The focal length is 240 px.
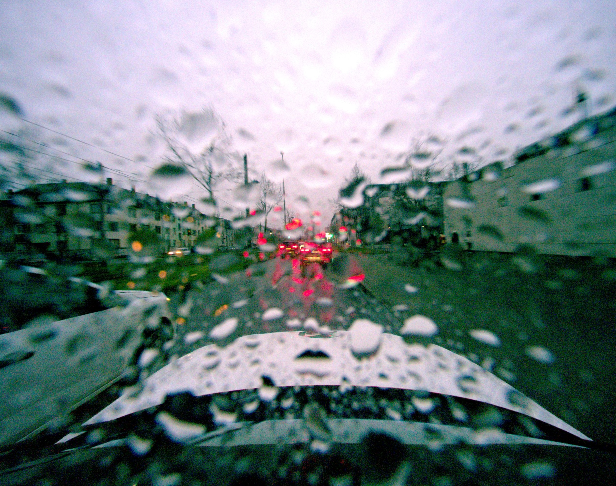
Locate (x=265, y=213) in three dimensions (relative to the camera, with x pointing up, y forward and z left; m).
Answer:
(3.22, 26.67, 4.71)

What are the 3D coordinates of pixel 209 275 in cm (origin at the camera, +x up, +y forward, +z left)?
(-137, 1030, 420)

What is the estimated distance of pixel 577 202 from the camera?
11.0 metres

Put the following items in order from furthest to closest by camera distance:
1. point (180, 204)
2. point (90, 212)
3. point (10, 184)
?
point (90, 212) → point (180, 204) → point (10, 184)

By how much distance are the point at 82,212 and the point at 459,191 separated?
189ft

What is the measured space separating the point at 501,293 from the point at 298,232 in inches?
353

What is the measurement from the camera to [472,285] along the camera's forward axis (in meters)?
6.71

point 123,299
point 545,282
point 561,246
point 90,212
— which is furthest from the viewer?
point 90,212

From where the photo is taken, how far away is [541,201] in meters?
12.8

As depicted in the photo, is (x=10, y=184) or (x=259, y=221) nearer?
(x=10, y=184)

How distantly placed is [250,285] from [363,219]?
82.9ft

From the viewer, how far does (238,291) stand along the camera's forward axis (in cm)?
765

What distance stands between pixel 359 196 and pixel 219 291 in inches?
1034

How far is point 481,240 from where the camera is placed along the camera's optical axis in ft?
58.3

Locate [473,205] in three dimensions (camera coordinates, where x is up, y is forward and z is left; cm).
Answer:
(295, 1843, -1308)

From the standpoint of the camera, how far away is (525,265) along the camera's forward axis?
9.63 m

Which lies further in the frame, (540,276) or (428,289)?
(540,276)

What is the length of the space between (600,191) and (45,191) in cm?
2951

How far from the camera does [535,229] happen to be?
13.2 metres

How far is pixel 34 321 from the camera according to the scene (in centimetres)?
178

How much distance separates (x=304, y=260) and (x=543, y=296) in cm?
941

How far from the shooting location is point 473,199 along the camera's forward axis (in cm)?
1852

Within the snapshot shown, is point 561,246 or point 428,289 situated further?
point 561,246
